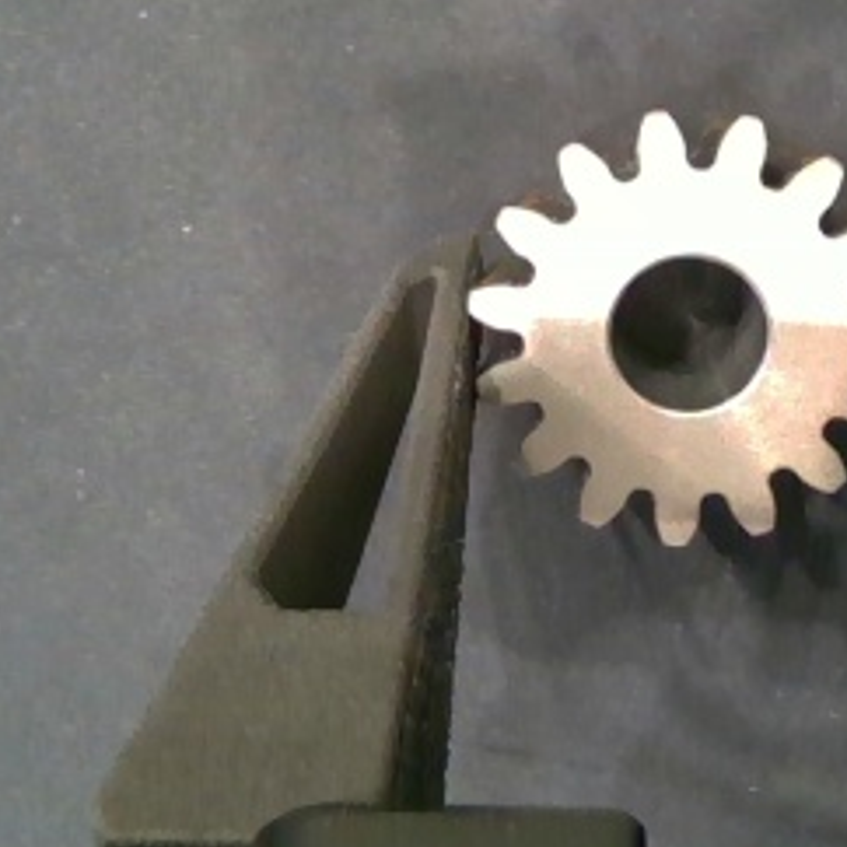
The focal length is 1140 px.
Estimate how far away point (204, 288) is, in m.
0.134
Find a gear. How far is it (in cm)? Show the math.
Location: (607, 316)
Edge pixels: (577, 143), (784, 468)
Span in pixels = sqrt((784 - 577)^2 + (468 - 143)^2) = 385 px
Real span: about 3.7 cm
Depth = focal length * real span / span in pixels = 1140 * 3.7 / 385 = 11.0 cm
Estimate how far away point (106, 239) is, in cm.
13.3
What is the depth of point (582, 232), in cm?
10.7
